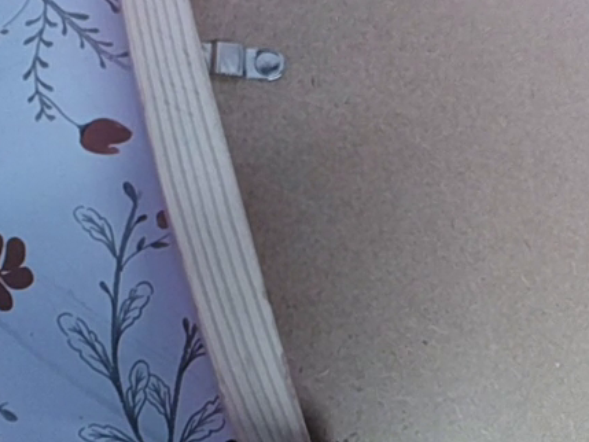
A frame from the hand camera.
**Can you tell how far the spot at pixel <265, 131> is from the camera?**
4.2 inches

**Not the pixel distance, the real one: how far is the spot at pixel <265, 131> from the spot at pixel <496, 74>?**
2.8 inches

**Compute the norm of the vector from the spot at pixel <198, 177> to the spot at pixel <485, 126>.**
3.1 inches

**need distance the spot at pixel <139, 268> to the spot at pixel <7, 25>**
2.8 inches

